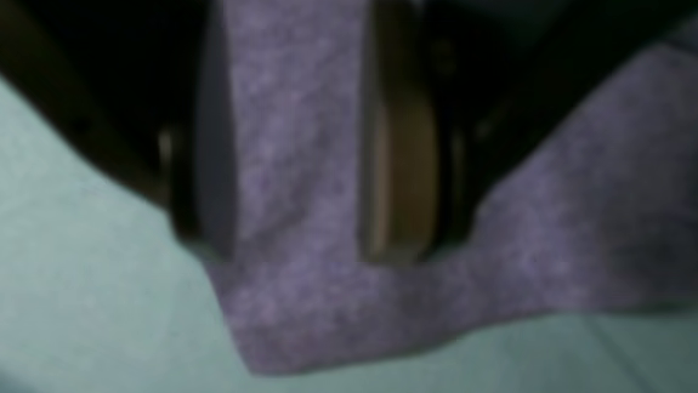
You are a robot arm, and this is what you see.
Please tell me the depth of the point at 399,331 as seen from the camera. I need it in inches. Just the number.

8.2

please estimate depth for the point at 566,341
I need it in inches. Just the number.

8.0

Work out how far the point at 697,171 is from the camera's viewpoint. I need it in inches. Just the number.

7.1

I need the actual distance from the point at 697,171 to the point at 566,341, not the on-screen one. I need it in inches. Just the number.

2.4

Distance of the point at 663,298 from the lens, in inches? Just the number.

7.5

